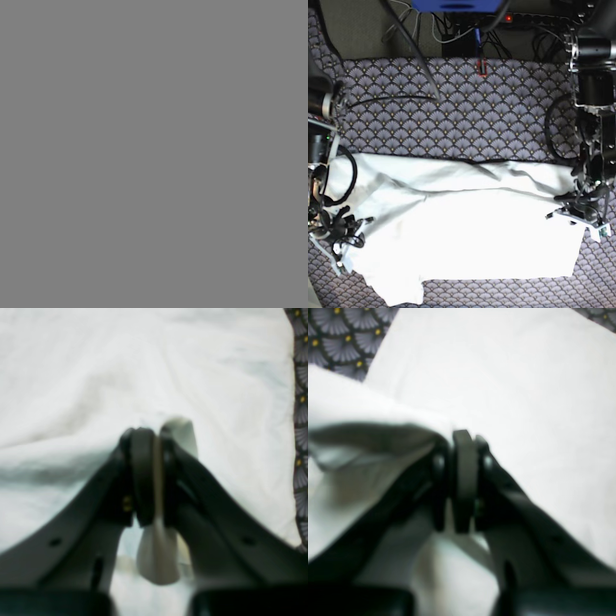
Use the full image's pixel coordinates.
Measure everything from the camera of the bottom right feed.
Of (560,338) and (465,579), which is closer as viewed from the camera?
(465,579)

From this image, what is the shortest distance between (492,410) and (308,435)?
0.164m

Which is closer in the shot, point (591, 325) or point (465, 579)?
point (465, 579)

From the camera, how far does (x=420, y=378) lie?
225 millimetres

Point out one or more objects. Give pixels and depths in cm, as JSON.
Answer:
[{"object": "T-shirt", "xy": [563, 414], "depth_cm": 25.8}]

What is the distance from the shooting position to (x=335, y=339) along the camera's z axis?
0.213m

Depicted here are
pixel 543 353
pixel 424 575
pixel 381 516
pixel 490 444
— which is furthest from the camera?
pixel 543 353

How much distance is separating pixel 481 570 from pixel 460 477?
129 millimetres

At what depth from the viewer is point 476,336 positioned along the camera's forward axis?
0.256 meters

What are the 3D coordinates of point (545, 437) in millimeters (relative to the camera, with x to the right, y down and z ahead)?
(87, -25, 243)

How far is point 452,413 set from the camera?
223 mm

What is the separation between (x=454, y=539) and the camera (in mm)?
194

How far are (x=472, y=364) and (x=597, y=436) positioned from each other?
0.520 ft

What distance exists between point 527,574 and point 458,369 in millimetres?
214

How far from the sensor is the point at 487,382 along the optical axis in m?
0.244

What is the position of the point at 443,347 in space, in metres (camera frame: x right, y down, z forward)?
(-0.019, -0.119, 0.241)

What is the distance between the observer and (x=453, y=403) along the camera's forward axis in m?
0.227

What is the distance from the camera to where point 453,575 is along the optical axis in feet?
0.610
